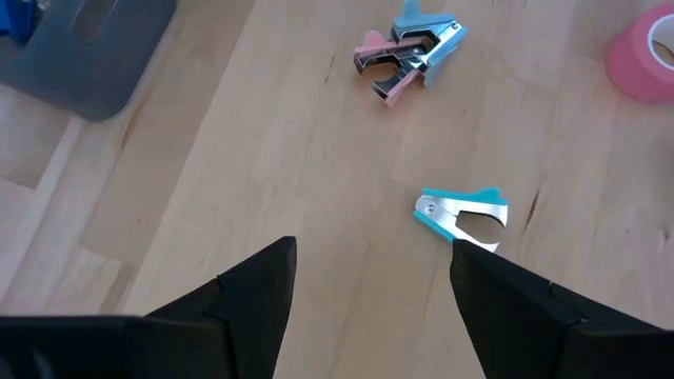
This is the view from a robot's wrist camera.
Q1. Based on this photo, what's the distance between the surface at 492,215 and the surface at 354,107? Tell me briefly.
A1. Looks like 11.7 cm.

Q2. From where this photo was taken, how far away is the surface at 255,47? Tell me briefly.
A2. Estimated at 25.5 cm.

Q3. Quick one: depth of the surface at 541,307? Tell me briefly.
A3. It's 6.4 cm away.

Q4. What's the distance from my viewpoint to the surface at 354,107? Tell me briefly.
A4. That's 24.4 cm.

